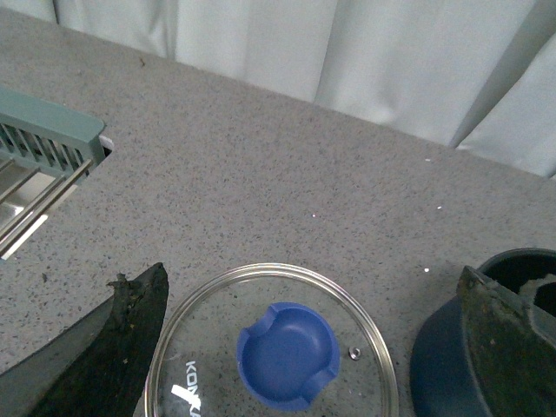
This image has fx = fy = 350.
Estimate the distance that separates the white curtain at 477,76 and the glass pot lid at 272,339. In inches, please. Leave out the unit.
13.9
